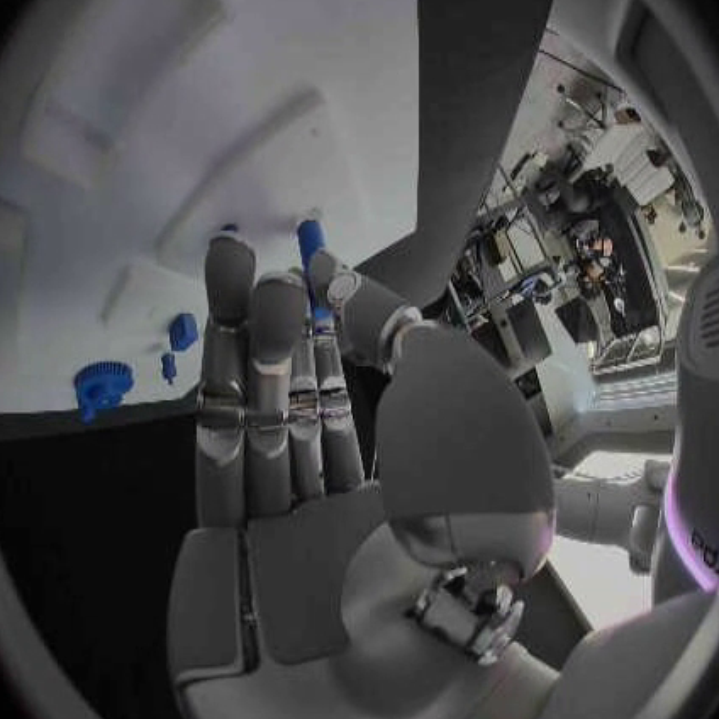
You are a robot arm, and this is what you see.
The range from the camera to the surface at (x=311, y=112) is 7.9 cm.
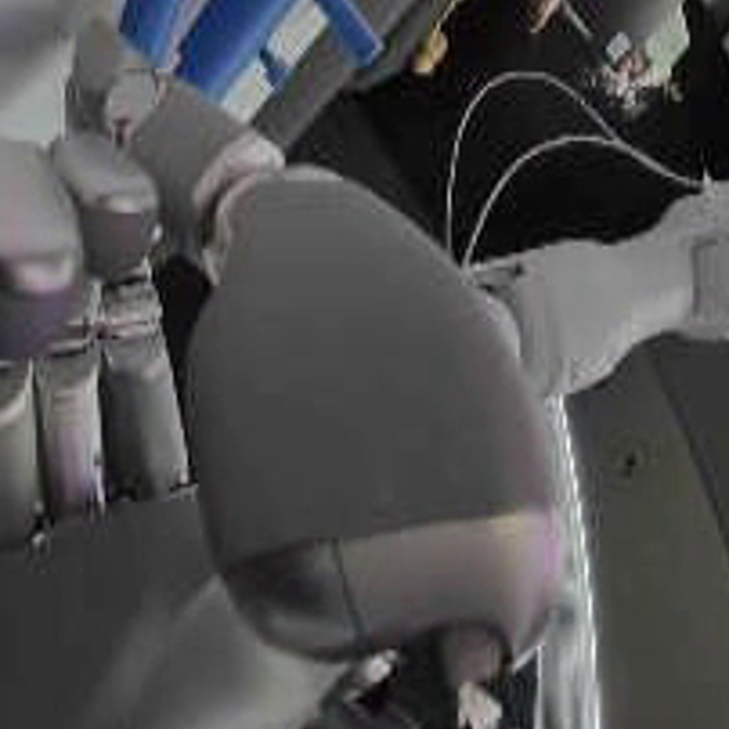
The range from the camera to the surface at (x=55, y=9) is 8.6 cm.
